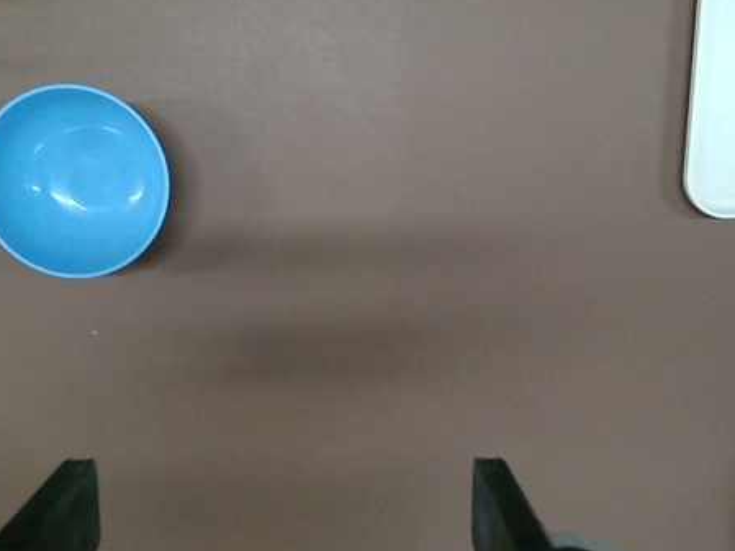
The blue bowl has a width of 13.3 cm.
